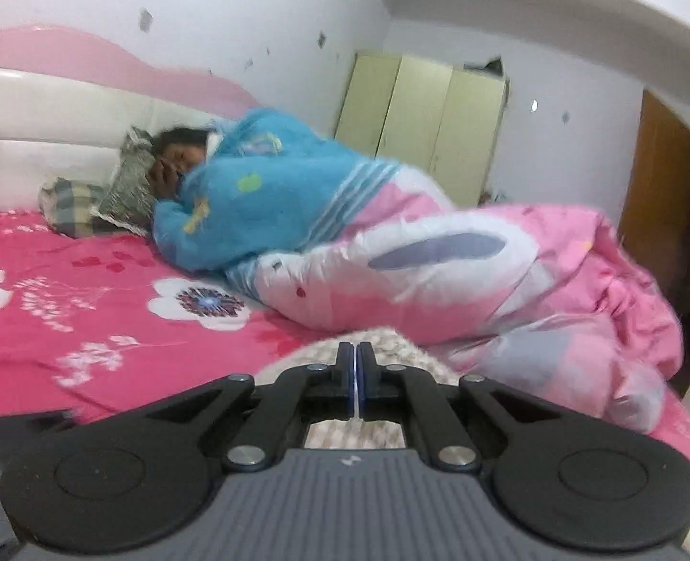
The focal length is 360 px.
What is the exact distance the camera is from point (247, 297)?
0.725m

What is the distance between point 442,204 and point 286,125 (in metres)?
0.495

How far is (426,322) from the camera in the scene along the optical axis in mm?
543

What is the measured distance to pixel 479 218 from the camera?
1.991 ft

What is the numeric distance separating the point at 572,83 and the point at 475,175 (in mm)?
1139

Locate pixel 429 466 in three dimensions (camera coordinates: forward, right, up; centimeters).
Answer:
(5.7, 1.5, -3.3)

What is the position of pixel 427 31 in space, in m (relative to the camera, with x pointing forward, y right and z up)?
(2.401, 0.672, 2.055)

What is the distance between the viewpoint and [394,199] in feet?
2.377

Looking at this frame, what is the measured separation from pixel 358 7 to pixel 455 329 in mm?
2584

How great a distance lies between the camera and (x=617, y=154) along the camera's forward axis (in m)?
1.932

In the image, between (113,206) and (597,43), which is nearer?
(113,206)

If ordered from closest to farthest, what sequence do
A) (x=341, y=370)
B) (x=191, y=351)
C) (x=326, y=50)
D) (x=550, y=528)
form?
(x=550, y=528) → (x=341, y=370) → (x=191, y=351) → (x=326, y=50)

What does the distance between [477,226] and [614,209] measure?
227.4 centimetres

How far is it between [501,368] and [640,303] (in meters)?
0.598

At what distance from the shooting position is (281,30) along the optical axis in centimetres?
160.4

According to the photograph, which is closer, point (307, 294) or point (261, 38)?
point (307, 294)

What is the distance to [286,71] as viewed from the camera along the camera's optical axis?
1.791 m

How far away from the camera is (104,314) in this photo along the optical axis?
19.73 inches

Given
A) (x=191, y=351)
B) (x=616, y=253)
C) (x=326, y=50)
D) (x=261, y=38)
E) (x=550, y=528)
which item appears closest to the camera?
(x=550, y=528)

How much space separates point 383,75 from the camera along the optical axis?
229.5cm

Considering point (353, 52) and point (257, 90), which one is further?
point (353, 52)

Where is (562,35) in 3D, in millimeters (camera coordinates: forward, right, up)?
(1904, 1659, 1887)

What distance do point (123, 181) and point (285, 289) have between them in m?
0.638
